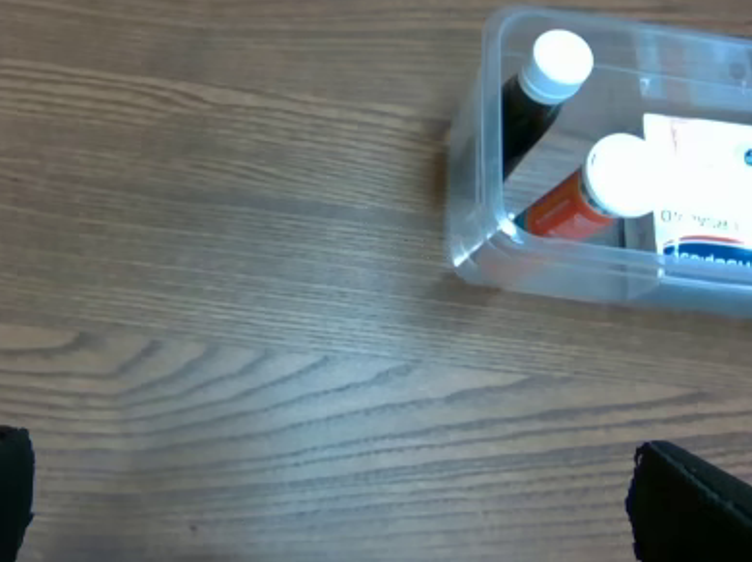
1. the white cap located at column 555, row 70 vs the container, which is further away
Reply in plain English.
The container is the farther one.
2. how far the container located at column 671, row 70 from the white cap located at column 555, row 70
Reply in plain English.
Roughly 10.8 centimeters in a straight line.
3. width of the white cap located at column 555, row 70? Reply in plain English.
My estimate is 2.6 centimeters.
